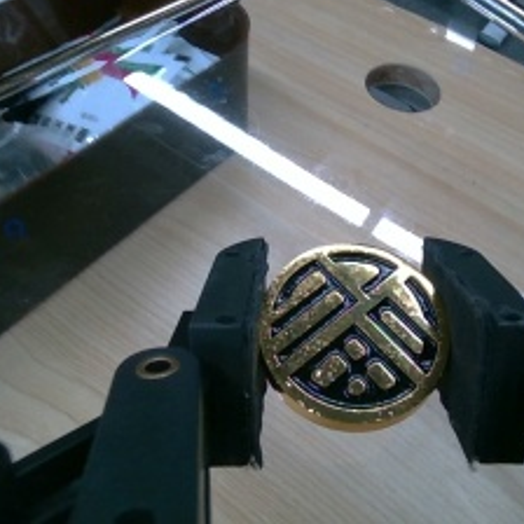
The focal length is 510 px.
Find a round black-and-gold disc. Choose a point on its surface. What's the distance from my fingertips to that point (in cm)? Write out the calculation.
Where the fingertips would meet: pixel (341, 272), depth ≈ 11.2 cm
Round black-and-gold disc: pixel (354, 349), depth ≈ 8.2 cm
Forward = object depth − fingertip depth = 8.2 − 11.2 = -3.0 cm
Right of the fingertips ≈ 0.0 cm
Down from the fingertips ≈ 1.1 cm
Straight-line distance = √(forward² + right² + down²) = √((-3.0)² + 0.0² + 1.1²) = 3.2 cm
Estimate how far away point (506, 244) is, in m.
0.267
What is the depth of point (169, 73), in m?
0.234
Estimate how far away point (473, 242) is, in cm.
26.5
